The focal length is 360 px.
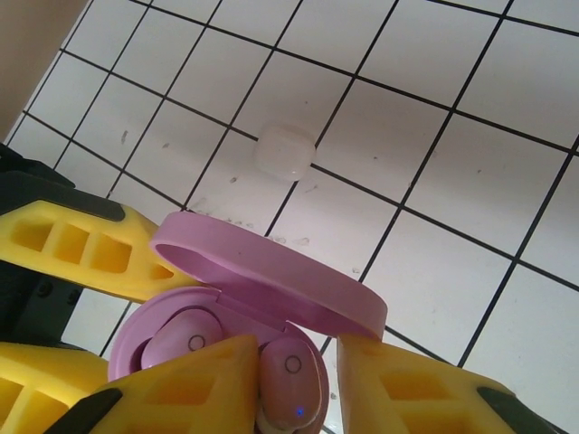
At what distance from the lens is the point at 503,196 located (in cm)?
29.7

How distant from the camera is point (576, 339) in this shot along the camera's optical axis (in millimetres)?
264

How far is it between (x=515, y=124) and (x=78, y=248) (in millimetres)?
338

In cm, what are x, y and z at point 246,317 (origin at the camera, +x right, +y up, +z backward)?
(-1.1, -2.5, -9.4)

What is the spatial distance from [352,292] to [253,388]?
0.032 m

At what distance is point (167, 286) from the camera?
101 millimetres

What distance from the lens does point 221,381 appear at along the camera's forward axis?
6.7 centimetres

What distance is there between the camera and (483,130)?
1.021 feet

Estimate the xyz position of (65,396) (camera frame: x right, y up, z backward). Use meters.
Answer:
(-0.057, -0.045, -0.090)

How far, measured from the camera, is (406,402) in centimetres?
5.9

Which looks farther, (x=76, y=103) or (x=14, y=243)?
(x=76, y=103)

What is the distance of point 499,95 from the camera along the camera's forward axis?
313 millimetres

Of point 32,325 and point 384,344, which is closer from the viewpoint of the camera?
point 384,344

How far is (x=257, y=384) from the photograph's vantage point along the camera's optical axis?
82 mm

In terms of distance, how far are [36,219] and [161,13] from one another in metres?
0.444

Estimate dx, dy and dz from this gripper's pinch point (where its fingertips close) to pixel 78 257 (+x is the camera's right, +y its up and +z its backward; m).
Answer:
(-0.065, 0.024, -0.013)

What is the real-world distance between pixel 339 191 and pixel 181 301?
260 millimetres

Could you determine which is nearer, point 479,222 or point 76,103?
point 479,222

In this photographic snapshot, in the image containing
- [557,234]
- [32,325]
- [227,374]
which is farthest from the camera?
[557,234]

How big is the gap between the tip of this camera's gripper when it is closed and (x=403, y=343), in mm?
234

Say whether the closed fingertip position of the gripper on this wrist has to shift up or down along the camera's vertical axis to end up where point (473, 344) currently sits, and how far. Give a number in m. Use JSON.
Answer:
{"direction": "down", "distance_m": 0.064}

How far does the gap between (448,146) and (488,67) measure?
0.271 ft

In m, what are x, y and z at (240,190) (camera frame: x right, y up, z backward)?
(-0.050, 0.031, -0.368)

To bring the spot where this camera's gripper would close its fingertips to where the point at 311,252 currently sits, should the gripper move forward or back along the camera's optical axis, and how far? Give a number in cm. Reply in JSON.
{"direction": "forward", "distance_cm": 24.1}

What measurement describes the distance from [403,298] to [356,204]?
93 mm

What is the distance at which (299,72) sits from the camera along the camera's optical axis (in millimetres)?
375

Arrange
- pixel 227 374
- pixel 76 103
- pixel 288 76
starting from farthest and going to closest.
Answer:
pixel 76 103
pixel 288 76
pixel 227 374
